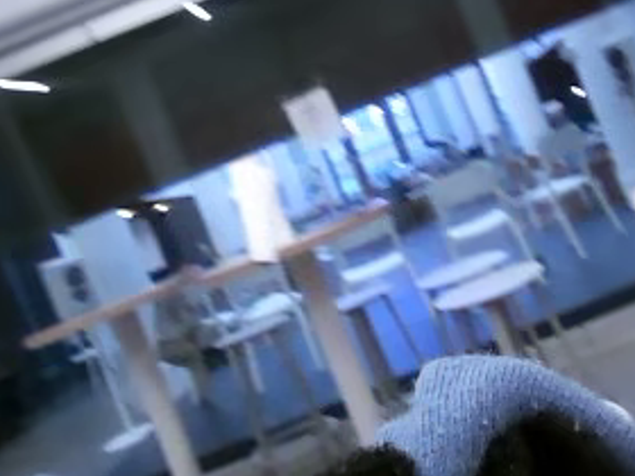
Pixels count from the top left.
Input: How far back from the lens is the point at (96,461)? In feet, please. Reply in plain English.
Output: The depth is 11.8 ft.
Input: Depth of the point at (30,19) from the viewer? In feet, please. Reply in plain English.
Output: The depth is 9.2 ft.
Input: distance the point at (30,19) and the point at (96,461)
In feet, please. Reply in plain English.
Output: roughly 6.4 ft
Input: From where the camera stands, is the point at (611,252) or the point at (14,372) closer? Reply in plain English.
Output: The point at (611,252), I think.
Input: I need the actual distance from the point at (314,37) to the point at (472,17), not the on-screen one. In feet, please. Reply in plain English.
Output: Around 2.2 ft, point to point.
